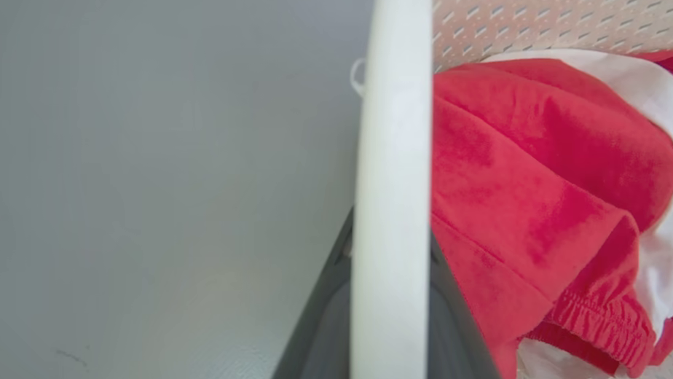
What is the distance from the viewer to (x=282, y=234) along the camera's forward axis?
0.227 meters

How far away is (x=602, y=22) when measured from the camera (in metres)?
0.173

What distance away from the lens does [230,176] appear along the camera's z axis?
230 millimetres

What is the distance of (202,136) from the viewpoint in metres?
0.231

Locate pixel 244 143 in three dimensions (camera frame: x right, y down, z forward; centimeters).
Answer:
(-5.7, -2.9, 23.0)

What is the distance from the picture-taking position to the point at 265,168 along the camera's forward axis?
23.0 cm

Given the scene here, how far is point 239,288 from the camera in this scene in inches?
8.88

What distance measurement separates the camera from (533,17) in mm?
170

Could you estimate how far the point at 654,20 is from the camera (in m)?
0.170

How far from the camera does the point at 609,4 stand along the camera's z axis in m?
0.162
